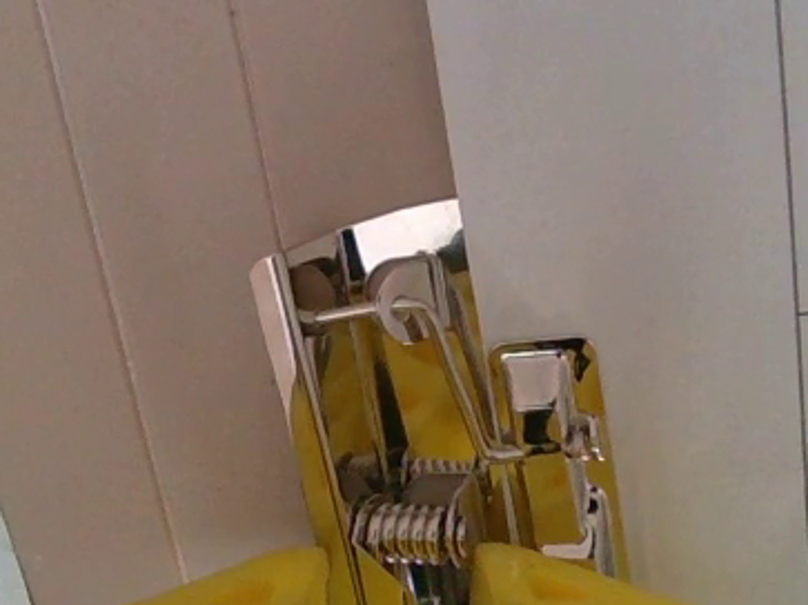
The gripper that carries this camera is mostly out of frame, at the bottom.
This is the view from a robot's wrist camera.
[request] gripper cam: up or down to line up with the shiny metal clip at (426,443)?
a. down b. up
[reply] b
